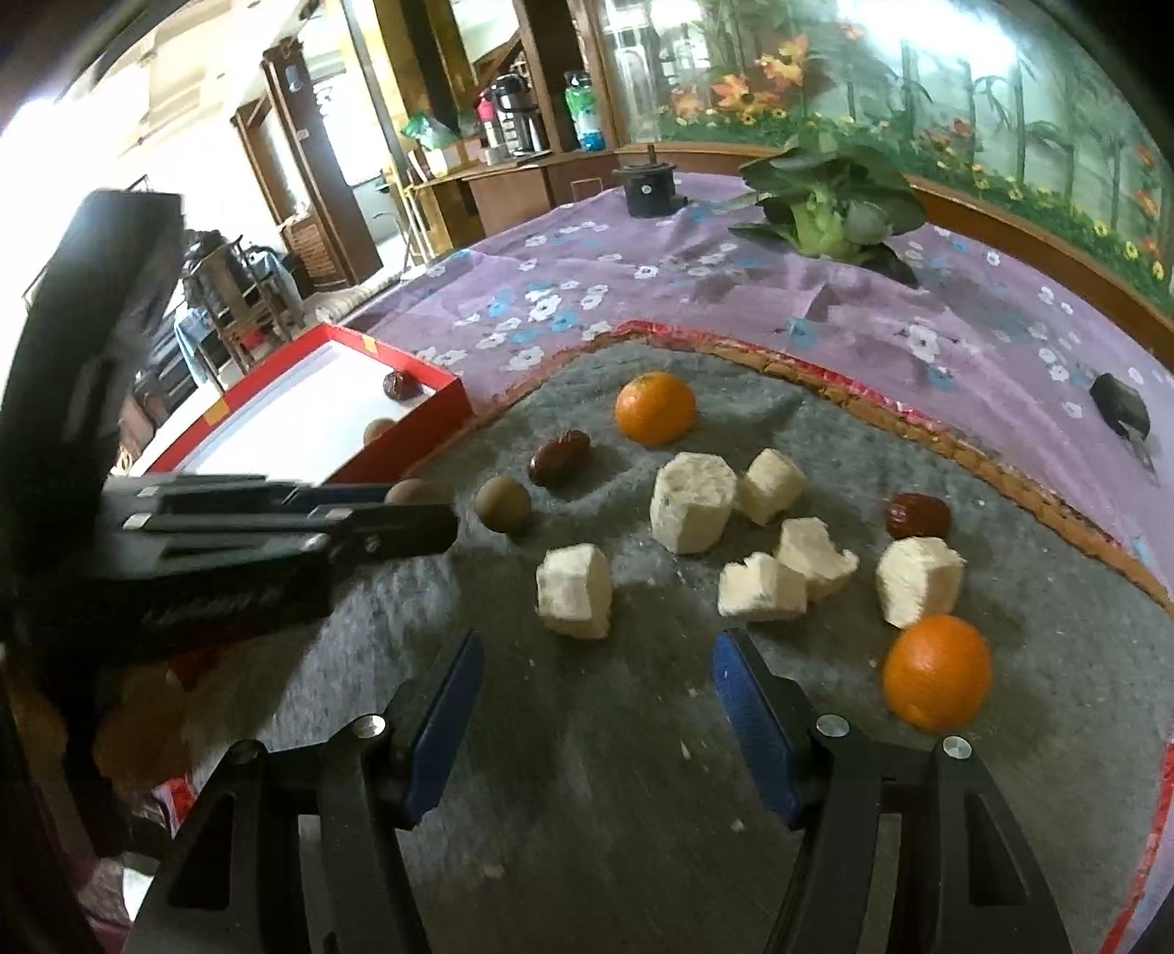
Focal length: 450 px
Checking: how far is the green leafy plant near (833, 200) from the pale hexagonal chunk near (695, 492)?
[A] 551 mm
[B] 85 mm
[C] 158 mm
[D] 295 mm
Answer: D
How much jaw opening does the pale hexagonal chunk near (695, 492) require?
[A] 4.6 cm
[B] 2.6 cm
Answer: B
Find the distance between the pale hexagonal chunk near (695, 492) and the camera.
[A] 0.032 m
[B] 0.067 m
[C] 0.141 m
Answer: C
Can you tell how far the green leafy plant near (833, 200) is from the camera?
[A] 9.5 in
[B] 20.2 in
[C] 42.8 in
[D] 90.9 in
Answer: A
